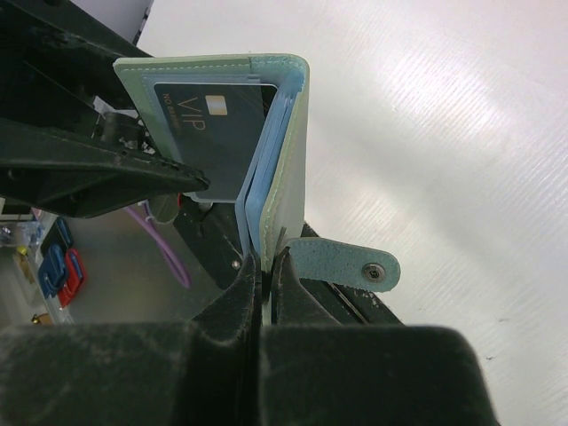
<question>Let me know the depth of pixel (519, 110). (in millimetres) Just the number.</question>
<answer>282</answer>
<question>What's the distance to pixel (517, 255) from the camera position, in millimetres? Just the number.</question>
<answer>284</answer>
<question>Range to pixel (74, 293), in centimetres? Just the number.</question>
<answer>70.0</answer>
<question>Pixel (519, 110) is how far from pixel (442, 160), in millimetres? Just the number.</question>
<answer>69</answer>
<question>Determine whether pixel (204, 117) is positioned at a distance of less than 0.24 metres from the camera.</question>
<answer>Yes.</answer>
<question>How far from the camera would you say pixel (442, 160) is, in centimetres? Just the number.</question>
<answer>31.7</answer>
